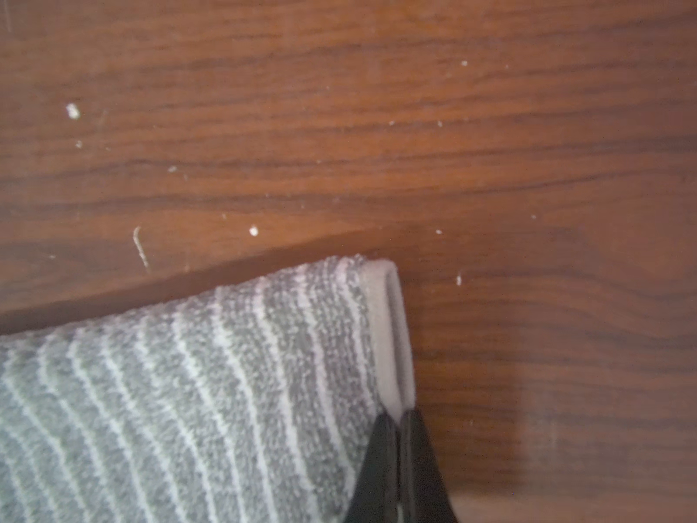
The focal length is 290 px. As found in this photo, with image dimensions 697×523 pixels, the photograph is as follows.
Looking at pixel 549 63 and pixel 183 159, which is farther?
pixel 183 159

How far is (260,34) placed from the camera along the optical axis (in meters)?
0.101

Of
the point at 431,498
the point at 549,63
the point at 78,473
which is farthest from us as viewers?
the point at 78,473

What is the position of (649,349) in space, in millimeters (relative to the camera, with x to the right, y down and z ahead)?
(92, 25, 78)

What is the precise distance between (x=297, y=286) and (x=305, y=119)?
0.170 feet

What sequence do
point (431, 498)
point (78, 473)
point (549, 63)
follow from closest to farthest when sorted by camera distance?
point (431, 498), point (549, 63), point (78, 473)

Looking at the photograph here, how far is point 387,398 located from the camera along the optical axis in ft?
0.291

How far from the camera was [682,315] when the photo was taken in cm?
7.5

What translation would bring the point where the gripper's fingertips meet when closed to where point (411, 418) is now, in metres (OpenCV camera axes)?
(0.006, -0.007, -0.009)

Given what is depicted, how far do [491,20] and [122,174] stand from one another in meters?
0.135

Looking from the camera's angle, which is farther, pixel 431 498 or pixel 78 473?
pixel 78 473

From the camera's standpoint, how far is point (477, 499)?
9.6 centimetres

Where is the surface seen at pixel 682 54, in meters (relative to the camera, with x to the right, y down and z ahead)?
(0.094, -0.055, 0.071)

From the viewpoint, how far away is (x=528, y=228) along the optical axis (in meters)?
0.085

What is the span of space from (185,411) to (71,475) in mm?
50

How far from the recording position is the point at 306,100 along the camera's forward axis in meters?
0.099

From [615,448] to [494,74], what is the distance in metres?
0.116

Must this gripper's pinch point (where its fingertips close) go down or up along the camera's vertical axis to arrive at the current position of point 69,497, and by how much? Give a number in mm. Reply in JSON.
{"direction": "down", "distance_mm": 24}

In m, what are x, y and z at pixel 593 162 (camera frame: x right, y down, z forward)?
(0.073, -0.028, 0.078)

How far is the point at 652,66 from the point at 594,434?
105mm

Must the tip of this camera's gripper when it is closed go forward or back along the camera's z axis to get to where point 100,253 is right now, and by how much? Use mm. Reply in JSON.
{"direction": "forward", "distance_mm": 29}

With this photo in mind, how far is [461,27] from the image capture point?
85mm

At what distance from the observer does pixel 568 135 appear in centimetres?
8.0

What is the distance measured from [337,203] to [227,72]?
0.184 feet

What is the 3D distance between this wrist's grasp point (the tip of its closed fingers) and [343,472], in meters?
0.019

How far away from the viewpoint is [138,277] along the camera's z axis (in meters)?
0.119
